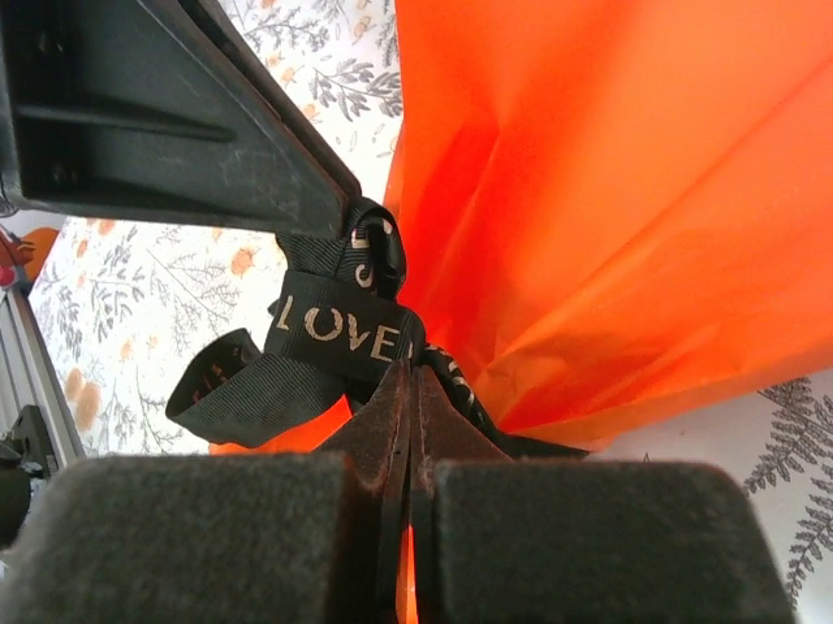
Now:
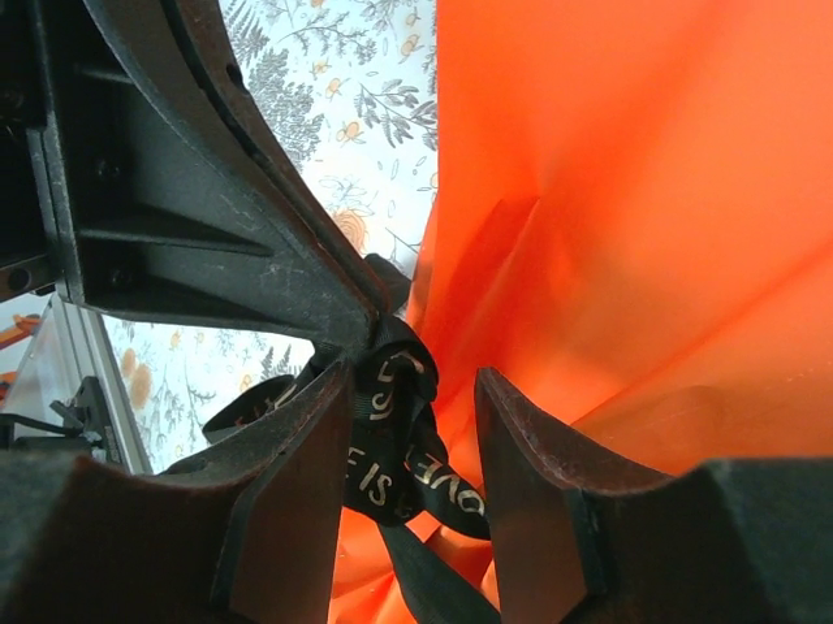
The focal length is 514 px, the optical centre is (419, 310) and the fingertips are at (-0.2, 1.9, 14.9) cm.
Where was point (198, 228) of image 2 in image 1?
[153, 114]
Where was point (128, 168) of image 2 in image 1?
[73, 50]
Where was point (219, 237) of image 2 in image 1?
[176, 121]
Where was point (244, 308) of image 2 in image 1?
[205, 205]
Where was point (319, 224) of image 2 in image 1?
[285, 108]
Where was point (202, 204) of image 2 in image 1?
[157, 89]
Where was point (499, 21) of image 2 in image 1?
out of view
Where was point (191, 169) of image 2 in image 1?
[145, 49]
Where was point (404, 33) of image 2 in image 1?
[355, 16]
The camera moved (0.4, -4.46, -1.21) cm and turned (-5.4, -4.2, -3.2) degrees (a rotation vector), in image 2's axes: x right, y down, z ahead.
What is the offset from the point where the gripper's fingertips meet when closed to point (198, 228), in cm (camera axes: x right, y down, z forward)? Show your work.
Match in image 1: (153, 114)
Lens distortion: small
With the camera's turn undone = (153, 114) rotated by (5.4, 4.2, 3.2) degrees = (202, 50)
Shift in y = 50 - 228 = -178 px
Pixels from centre = 50 - 310 = -260 px
Depth = (focal length · move down - pixels from centre · move ahead) / shift = (514 · (-4.46) - (-260) · (-1.21)) / (-178) = (-2292.44 - 314.6) / (-178) = -2607.04 / (-178) = 14.6 cm
Right of the camera = (x - centre x) · depth / focal length = (198 - 419) · 14.6 / 514 = -6.3 cm
Down from the camera = (y - centre y) · depth / focal length = (228 - 310) · 14.6 / 514 = -2.3 cm
Offset = (right, down, depth) - fingertips = (-6.3, -2.3, 14.6) - (-0.2, 1.9, 14.9) = (-6.1, -4.2, -0.3) cm
Between the fingers? no
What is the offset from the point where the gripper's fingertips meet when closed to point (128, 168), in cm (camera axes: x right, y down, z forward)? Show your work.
Match in image 1: (73, 50)
Lens distortion: small
With the camera's turn undone = (73, 50) rotated by (5.4, 4.2, 3.2) degrees = (125, -19)
Shift in y = -19 - 168 = -187 px
Pixels from centre = -19 - 310 = -329 px
Depth = (focal length · move down - pixels from centre · move ahead) / shift = (514 · (-4.46) - (-329) · (-1.21)) / (-187) = (-2292.44 - 398.09) / (-187) = -2690.53 / (-187) = 14.4 cm
Right of the camera = (x - centre x) · depth / focal length = (128 - 419) · 14.4 / 514 = -8.2 cm
Down from the camera = (y - centre y) · depth / focal length = (168 - 310) · 14.4 / 514 = -4.0 cm
Offset = (right, down, depth) - fingertips = (-8.2, -4.0, 14.4) - (-0.2, 1.9, 14.9) = (-8.0, -5.9, -0.5) cm
Between the fingers? no
